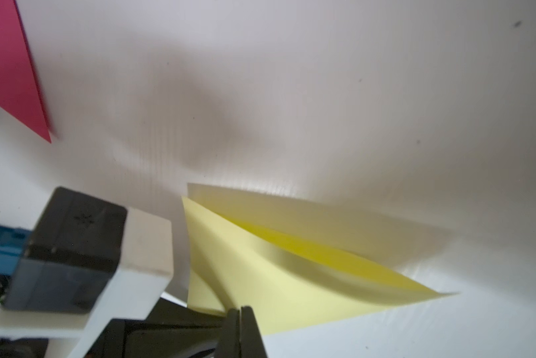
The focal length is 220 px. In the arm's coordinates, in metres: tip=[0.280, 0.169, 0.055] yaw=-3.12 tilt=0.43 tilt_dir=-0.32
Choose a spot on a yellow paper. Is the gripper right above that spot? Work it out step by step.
Yellow paper: at (304, 283)
Going straight down, the gripper lands at: (268, 261)
Error right in the picture ~ 0.022 m
Error up in the picture ~ -0.007 m
Picture right, in the arm's axes = (cos(yaw), sin(yaw)) = (cos(-3.12), sin(-3.12)) = (-1.000, -0.022)
Picture up, in the arm's axes = (-sin(yaw), cos(yaw)) = (0.022, -1.000)
Move = error right * picture right + error up * picture up = 0.022 * (-1.000, -0.022) + (-0.007) * (0.022, -1.000) = (-0.022, 0.007) m
Target = tip + move = (0.280, 0.169) + (-0.022, 0.007) = (0.258, 0.176) m
Length of the move = sqrt((-0.022)**2 + 0.007**2) = 0.023 m
Lined up (within 0.02 m)? 0.023 >= 0.02, so no
